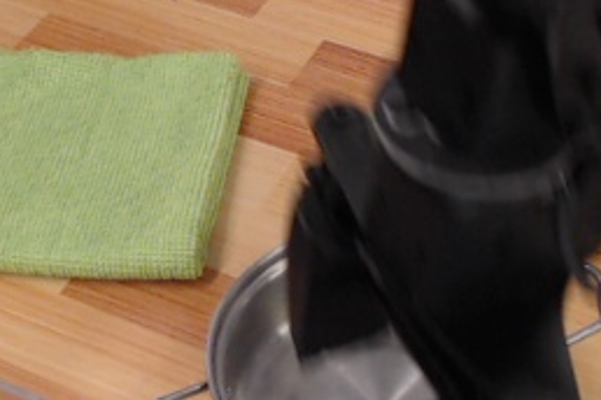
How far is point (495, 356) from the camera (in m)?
0.29
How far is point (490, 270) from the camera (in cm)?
29.0
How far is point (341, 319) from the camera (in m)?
0.36
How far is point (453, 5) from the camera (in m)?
0.24
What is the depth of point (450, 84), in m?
0.26
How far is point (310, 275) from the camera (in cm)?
33.6
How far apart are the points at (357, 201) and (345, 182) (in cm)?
0.6
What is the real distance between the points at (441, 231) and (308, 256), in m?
0.07
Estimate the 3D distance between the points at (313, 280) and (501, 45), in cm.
11.4
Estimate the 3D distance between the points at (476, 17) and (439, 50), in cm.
1.5
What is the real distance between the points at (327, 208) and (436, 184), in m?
0.07
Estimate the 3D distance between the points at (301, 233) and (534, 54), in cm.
10.6
